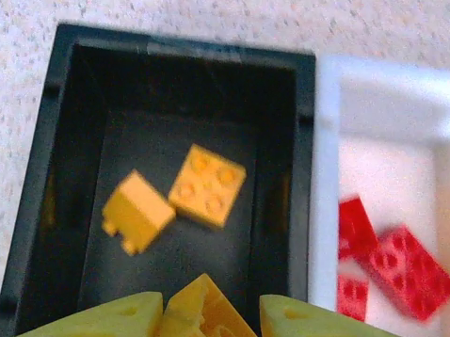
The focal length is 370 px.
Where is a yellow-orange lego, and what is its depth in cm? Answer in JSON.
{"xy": [207, 185], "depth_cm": 19.0}
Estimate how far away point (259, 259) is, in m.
0.205
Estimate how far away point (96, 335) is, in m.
0.070
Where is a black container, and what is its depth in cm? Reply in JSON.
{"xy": [129, 99], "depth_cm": 21.4}
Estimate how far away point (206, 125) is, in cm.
23.7
